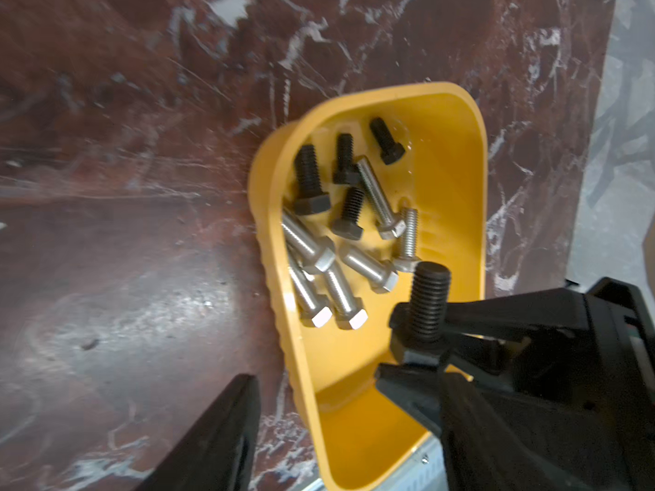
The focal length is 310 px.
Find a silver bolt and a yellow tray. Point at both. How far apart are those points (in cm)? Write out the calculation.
Silver bolt: pixel (391, 225), depth ≈ 24.5 cm
Yellow tray: pixel (364, 433), depth ≈ 24.4 cm
Offset across the image ≈ 15.4 cm
Depth offset = 24.5 − 24.4 = 0.1 cm
Distance = √(offset across the image² + depth offset²) = √(15.4² + 0.1²) = 15.4 cm
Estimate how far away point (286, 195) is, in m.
0.20
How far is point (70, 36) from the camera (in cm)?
13.3
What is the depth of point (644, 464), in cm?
9.4
